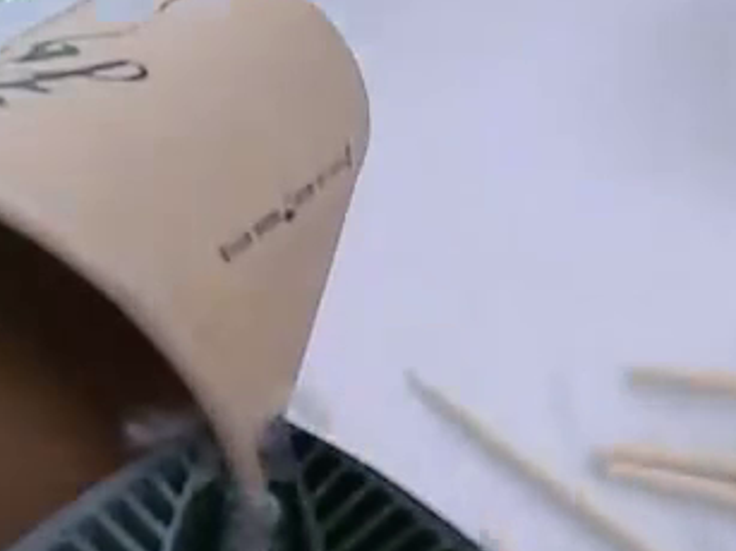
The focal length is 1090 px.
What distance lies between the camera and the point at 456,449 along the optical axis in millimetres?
282

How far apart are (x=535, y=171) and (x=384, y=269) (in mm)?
50

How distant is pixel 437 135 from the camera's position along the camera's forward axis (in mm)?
323

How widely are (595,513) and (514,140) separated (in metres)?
0.108

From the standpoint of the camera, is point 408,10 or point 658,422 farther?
point 408,10

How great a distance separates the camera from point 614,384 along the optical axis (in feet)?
0.912

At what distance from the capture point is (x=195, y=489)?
0.384ft

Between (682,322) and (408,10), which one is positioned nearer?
(682,322)

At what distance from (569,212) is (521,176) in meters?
0.018

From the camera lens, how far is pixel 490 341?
0.958 feet

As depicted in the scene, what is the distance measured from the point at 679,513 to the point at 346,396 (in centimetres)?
8.9

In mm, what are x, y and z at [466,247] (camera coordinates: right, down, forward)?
(27, -8, 305)

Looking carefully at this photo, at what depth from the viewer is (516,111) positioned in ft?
1.044

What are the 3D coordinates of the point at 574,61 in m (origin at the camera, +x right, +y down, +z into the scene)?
(0.059, -0.062, 0.319)

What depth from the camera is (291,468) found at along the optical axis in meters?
0.124

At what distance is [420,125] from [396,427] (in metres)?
0.093

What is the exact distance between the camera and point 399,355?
0.977 feet

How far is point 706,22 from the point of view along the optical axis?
0.311 m

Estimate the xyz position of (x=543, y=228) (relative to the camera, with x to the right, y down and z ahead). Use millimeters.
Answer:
(47, -13, 300)
